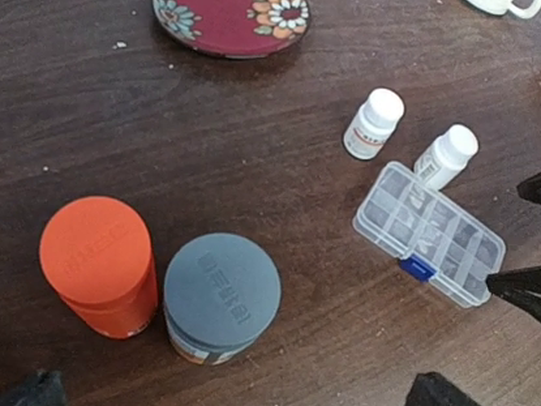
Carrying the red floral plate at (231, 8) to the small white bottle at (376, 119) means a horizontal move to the right in the frame.
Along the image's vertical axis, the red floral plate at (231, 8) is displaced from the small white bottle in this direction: up.
